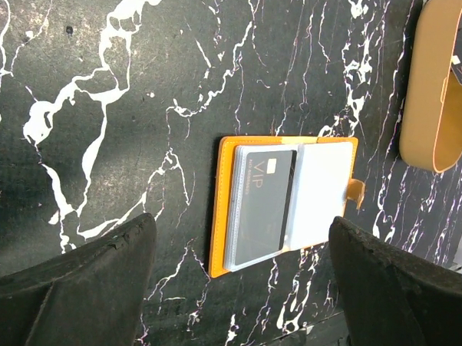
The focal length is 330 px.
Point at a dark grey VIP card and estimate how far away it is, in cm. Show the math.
Location: (269, 165)
Edges: (259, 257), (271, 152)
Size in the image = sqrt((271 - 259)**2 + (257 - 152)**2) = 106 px
Real size ~ 8.3 cm
Depth = focal length * real size / size in the image = 330 * 8.3 / 106 = 25.8 cm
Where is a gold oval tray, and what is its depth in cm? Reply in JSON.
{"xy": [440, 101], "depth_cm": 33.2}
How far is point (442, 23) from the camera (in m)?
0.316
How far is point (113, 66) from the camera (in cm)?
16.9
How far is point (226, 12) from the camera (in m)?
0.201
